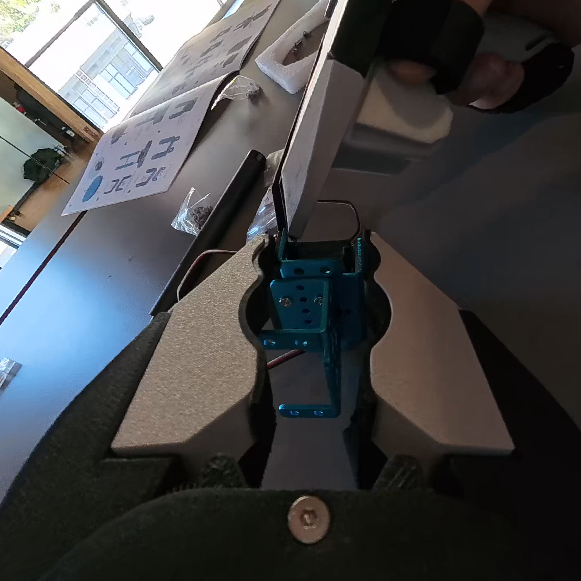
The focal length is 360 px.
distance camera the surface at (553, 179)

149 mm

How far does the surface at (268, 126) lie from the point of view of this shot?

333 mm

how far away is the surface at (252, 55) from the camera in this shot

462 mm

Which is further off, the surface at (542, 289) or the surface at (171, 318)?

the surface at (542, 289)

Find the real distance, not the image one, between the surface at (351, 69) and the surface at (542, 289).

109 mm

What's the distance from my viewpoint to the surface at (2, 257)?

3025 mm

Tell me the distance from the viewpoint to the surface at (351, 69).

115 mm

